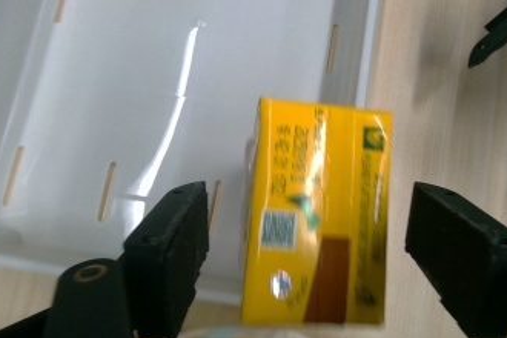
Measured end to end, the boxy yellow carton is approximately 0.06 m.
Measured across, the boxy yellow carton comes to 0.04 m.
